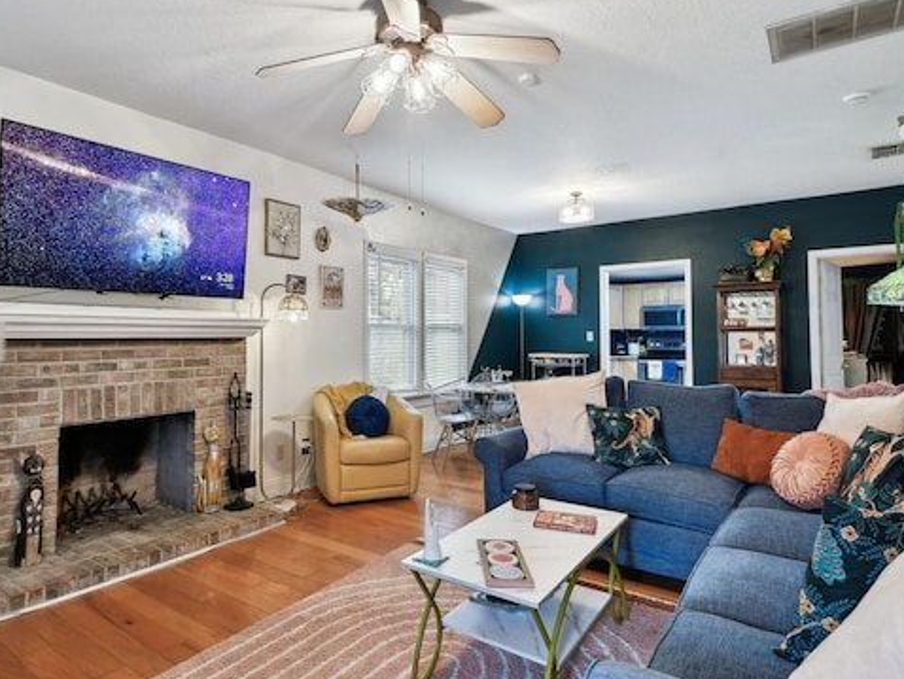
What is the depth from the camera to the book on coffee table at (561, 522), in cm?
228.3
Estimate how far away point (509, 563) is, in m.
1.86
